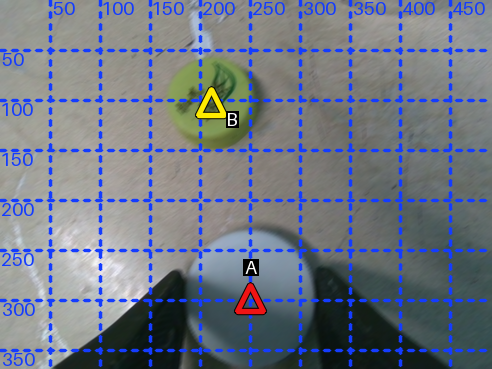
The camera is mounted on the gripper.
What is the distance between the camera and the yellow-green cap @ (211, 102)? Approx. 10.0 centimeters.
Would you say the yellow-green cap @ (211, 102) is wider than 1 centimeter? Yep.
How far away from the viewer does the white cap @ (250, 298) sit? Approx. 8.7 centimeters.
